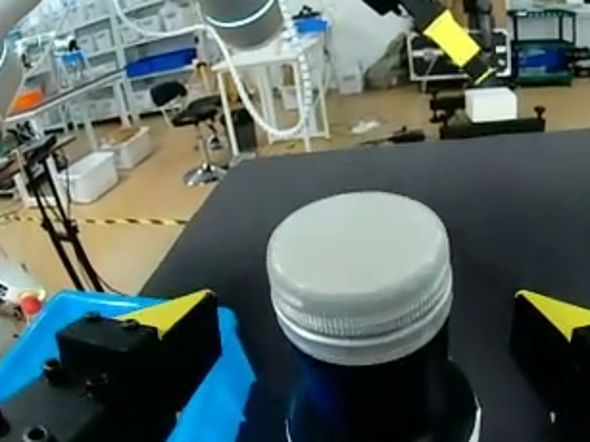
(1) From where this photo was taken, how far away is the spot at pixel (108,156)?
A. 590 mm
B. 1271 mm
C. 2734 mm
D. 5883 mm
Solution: C. 2734 mm
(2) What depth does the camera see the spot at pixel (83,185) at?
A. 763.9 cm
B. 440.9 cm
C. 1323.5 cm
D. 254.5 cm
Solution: D. 254.5 cm
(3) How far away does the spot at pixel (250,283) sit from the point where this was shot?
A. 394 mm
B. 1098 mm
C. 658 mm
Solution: A. 394 mm
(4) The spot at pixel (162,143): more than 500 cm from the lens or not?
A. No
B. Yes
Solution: A. No
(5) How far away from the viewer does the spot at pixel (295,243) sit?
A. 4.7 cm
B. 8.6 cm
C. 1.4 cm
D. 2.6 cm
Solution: B. 8.6 cm
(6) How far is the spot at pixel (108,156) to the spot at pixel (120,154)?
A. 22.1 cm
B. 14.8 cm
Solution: A. 22.1 cm
